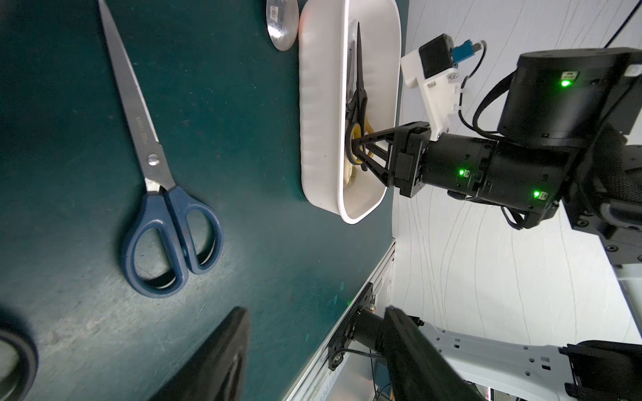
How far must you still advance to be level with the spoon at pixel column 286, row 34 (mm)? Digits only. 190
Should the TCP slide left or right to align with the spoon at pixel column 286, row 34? left
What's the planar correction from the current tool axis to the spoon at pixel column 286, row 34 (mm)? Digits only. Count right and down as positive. [-30, -119]
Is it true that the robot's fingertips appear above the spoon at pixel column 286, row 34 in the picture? no
